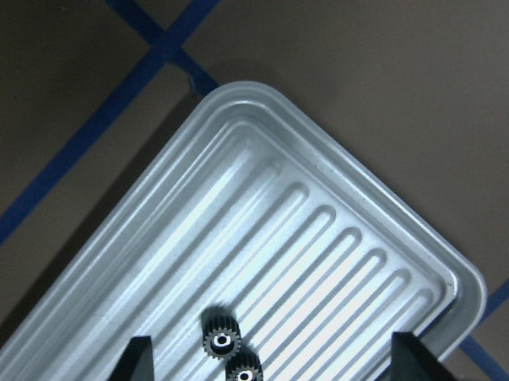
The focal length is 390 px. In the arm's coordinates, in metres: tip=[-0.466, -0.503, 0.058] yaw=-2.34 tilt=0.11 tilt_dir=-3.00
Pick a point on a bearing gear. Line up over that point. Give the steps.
Bearing gear: pixel (243, 368)
Where the gripper would land: (251, 283)
Gap right in the picture ≈ -0.006 m
Gap up in the picture ≈ -0.048 m
Picture right, in the arm's axes = (cos(yaw), sin(yaw)) = (cos(-2.34), sin(-2.34)) = (-0.696, -0.718)
Picture up, in the arm's axes = (-sin(yaw), cos(yaw)) = (0.718, -0.696)
Move = gap right × picture right + gap up × picture up = -0.006 × (-0.696, -0.718) + (-0.048) × (0.718, -0.696) = (-0.030, 0.038) m
Target = tip + move = (-0.466, -0.503) + (-0.030, 0.038) = (-0.496, -0.465) m
Distance to move = √((-0.030)² + 0.038²) = 0.048 m
Lined up already (within 0.02 m)? 0.048 ≥ 0.02, so no
